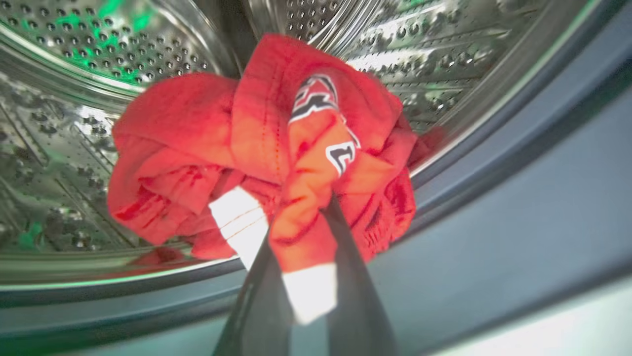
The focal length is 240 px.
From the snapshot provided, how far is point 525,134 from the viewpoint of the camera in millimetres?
120

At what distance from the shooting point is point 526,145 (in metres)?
0.12

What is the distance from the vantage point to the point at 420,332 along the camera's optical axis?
4.87 inches

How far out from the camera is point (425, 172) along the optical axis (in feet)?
0.51

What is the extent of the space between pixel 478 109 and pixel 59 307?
0.25m

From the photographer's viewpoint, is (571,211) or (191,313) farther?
(191,313)

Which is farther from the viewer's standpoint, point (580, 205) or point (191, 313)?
point (191, 313)

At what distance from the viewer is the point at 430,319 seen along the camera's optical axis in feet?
0.41

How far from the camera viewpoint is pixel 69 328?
109 mm

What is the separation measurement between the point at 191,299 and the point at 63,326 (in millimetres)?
57

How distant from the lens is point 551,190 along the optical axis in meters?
0.11

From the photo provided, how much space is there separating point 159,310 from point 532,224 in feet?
0.64

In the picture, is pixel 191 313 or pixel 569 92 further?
pixel 191 313

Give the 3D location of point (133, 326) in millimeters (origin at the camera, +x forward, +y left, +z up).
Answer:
(123, 93, -79)

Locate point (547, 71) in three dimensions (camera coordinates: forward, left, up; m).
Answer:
(0.114, -0.114, 0.049)

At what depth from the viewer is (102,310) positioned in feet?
0.40

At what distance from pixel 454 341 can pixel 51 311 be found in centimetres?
19.6

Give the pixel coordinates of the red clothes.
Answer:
(197, 133)
